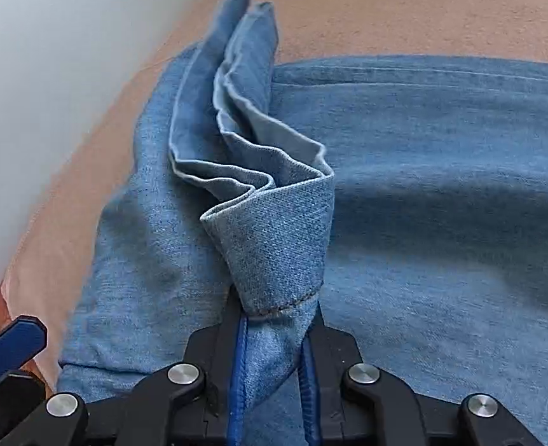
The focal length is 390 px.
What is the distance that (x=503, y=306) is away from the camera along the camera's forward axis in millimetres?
145

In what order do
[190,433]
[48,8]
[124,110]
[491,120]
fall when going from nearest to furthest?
[190,433], [491,120], [48,8], [124,110]

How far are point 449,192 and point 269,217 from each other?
0.099 m

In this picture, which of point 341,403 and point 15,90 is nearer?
point 341,403

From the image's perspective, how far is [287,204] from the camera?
103 mm

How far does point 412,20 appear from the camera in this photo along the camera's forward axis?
0.888 ft

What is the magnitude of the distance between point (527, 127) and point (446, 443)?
166mm

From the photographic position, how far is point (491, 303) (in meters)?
0.148

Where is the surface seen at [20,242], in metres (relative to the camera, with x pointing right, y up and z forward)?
(-0.269, -0.025, 0.354)

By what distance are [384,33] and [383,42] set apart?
1.3 centimetres

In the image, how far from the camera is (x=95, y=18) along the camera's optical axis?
322 millimetres

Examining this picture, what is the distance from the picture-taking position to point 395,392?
0.237ft

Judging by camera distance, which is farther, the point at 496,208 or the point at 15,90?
the point at 15,90

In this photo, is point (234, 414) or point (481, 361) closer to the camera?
point (234, 414)

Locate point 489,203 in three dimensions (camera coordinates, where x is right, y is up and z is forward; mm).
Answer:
(94, 7, 152)

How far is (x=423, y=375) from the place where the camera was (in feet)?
0.477

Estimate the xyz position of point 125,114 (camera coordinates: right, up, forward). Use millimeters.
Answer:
(-150, 109, 366)

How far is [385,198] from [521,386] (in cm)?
10.6

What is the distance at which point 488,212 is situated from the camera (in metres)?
0.154

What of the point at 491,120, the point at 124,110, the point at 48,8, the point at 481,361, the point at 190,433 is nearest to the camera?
the point at 190,433

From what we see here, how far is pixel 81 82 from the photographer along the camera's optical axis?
34.0cm

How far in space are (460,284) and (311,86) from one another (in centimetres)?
16.0

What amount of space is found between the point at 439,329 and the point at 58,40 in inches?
15.13
